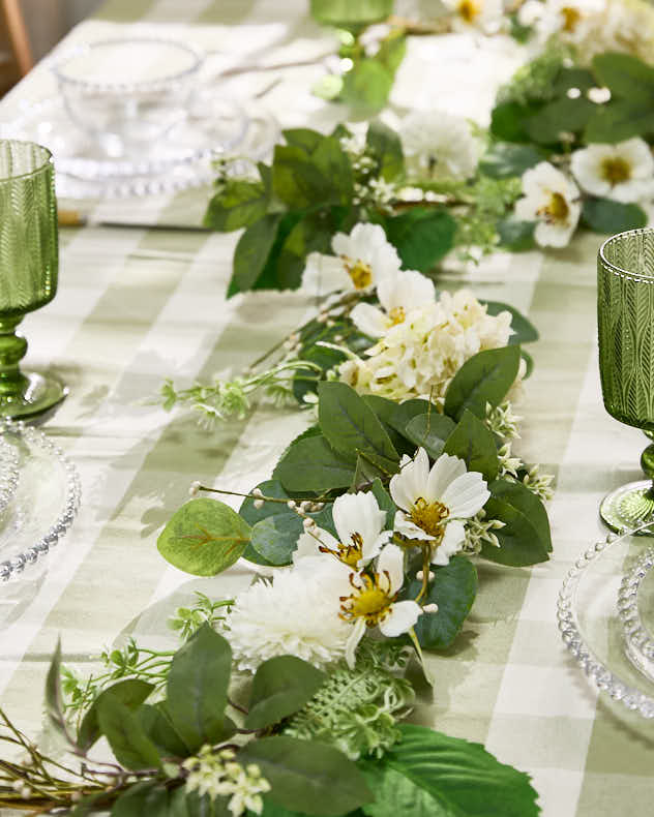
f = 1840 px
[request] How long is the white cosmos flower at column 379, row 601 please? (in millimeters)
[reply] 70mm
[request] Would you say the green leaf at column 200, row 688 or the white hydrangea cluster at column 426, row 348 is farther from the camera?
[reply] the white hydrangea cluster
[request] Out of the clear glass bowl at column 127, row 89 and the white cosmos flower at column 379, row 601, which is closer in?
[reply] the white cosmos flower
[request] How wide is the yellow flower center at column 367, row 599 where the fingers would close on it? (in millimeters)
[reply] 27mm
